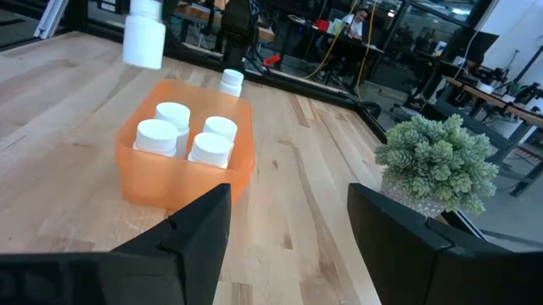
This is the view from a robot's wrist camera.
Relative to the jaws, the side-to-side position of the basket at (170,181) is 102 mm left.
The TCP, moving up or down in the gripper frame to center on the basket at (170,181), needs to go 58 mm down.
